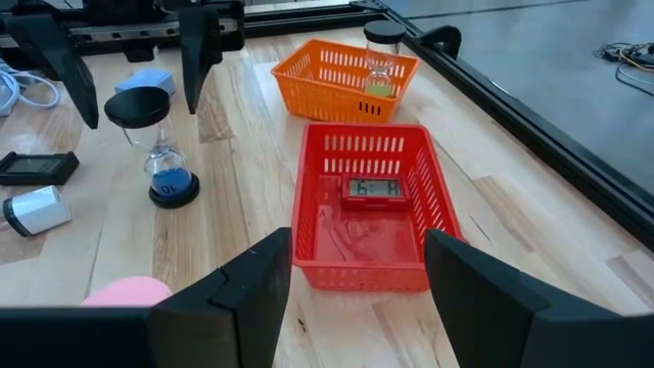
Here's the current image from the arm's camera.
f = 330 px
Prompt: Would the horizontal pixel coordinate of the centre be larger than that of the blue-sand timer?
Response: yes

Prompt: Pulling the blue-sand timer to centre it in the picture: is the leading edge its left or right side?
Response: right

